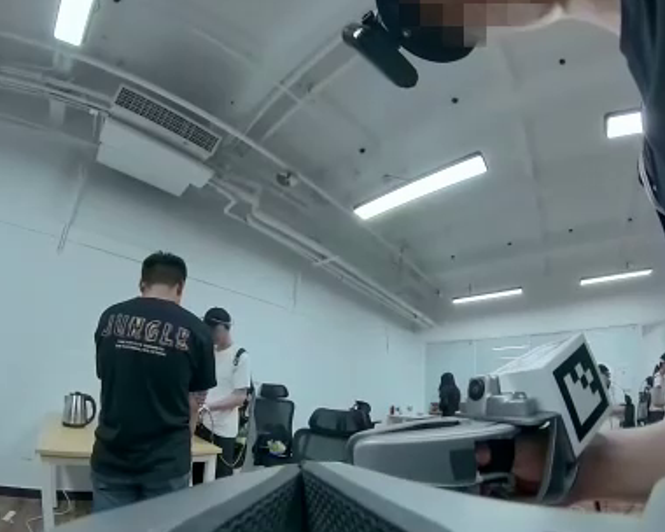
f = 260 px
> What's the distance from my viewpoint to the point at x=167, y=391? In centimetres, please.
68.4 cm.
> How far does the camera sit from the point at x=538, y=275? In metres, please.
5.134 m.
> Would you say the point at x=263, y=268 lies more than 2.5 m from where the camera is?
Yes.
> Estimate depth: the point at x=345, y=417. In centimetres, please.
148.2 cm.
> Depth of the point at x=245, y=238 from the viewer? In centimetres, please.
326.0 cm.
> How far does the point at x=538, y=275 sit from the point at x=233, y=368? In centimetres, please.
625.2 cm.
